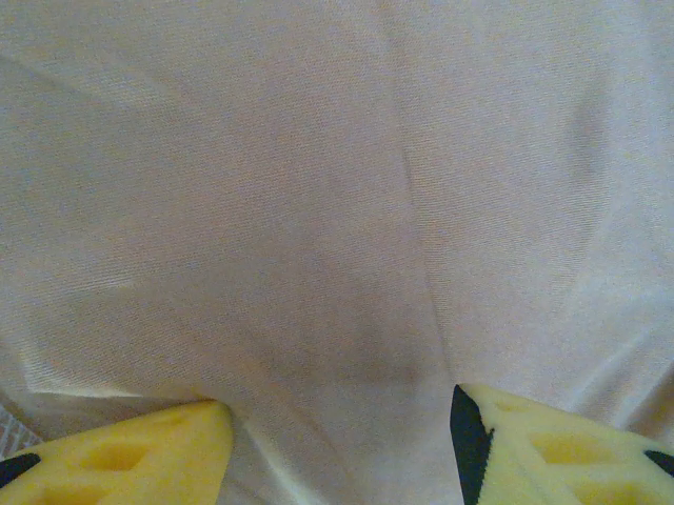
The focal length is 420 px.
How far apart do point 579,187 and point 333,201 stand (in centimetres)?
6.1

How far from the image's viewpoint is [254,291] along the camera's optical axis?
8.6 cm

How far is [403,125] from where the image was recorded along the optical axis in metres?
0.08

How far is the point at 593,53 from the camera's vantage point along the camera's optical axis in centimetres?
9.0

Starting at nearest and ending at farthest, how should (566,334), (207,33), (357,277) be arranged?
(207,33) → (357,277) → (566,334)

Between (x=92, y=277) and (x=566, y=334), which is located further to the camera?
(x=566, y=334)

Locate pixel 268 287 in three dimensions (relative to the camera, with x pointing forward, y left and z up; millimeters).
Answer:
(86, 13, -7)

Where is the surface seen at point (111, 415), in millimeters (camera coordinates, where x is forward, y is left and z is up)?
(85, 46, -34)

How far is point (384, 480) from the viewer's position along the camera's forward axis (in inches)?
4.32

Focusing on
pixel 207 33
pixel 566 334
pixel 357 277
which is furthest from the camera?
pixel 566 334

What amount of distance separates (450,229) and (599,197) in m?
0.04

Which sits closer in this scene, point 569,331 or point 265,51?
point 265,51

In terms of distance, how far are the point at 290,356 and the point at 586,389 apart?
9.0 centimetres

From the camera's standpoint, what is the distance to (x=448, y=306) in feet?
0.33

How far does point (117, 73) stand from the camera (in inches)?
2.71

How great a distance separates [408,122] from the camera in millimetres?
84

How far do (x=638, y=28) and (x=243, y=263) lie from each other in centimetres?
10.0

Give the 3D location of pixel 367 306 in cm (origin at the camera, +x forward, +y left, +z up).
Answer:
(9.3, -0.8, -1.2)

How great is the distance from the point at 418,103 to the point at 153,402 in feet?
0.27

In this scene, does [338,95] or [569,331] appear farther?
[569,331]

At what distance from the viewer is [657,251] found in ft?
0.37

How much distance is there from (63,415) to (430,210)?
8.7 centimetres

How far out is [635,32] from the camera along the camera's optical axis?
9.1 cm
